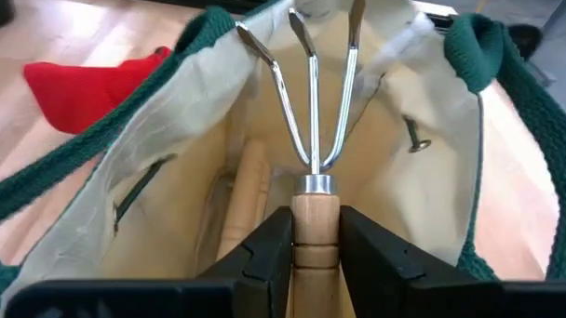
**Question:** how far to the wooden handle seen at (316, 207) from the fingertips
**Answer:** ~1.4 cm.

